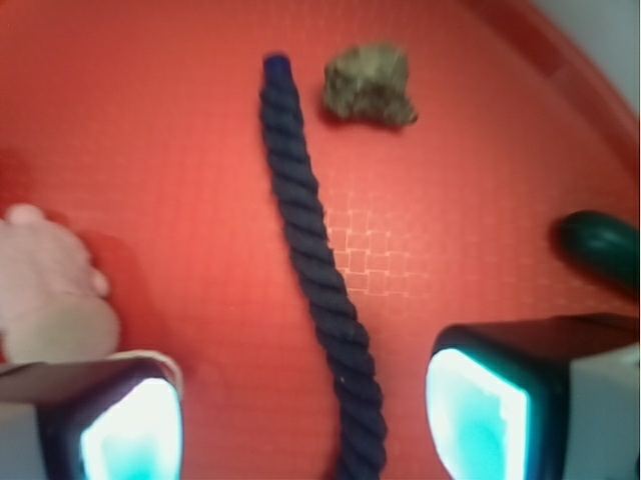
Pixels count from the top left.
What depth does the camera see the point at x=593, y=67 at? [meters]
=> 0.135 m
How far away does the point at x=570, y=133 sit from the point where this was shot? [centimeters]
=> 14.4 cm
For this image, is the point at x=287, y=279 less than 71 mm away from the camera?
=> no
